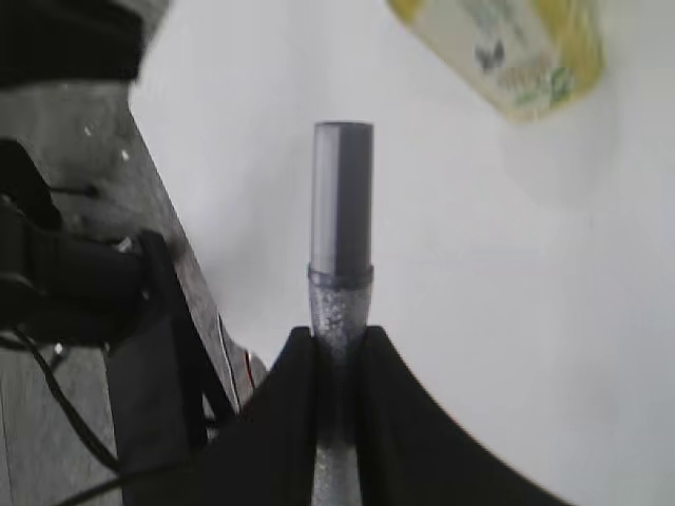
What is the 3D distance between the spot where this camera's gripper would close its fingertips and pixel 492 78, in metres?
0.18

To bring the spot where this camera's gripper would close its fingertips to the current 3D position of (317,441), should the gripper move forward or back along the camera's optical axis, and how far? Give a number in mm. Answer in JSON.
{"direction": "back", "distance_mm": 19}

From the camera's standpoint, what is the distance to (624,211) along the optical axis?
11.38 inches

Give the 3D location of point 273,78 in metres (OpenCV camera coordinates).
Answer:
(-0.071, -0.167, 0.559)

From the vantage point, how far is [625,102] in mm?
303

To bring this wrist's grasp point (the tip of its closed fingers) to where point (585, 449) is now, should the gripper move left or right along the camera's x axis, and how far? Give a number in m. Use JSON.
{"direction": "right", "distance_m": 0.129}

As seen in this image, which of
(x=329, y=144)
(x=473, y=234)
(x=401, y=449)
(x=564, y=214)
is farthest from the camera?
(x=473, y=234)

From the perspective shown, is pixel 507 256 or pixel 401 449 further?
pixel 507 256

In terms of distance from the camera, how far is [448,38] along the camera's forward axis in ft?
0.76

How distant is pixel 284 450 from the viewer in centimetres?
7.2

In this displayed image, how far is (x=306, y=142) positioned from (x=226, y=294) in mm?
172

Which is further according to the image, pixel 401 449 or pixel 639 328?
pixel 639 328

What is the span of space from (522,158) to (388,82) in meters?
0.15

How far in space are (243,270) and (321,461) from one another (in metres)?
0.42

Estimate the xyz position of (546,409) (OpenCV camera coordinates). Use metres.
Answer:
(0.115, 0.098, 0.290)

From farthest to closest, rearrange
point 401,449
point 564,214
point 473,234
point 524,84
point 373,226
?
point 373,226 > point 473,234 > point 564,214 > point 524,84 > point 401,449

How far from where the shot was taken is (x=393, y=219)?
39.8 cm

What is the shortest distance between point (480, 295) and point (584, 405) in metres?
0.09

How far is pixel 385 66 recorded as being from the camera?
1.470 feet

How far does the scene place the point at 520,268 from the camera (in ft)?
1.05

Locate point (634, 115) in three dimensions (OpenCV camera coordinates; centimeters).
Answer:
(16.8, -6.7, 29.8)

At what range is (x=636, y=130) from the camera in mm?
295

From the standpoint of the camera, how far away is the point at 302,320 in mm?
438

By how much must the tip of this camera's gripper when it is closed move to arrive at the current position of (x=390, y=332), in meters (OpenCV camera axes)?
(0.038, 0.046, 0.253)

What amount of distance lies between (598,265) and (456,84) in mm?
172

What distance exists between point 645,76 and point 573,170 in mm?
64

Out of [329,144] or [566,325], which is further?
[566,325]
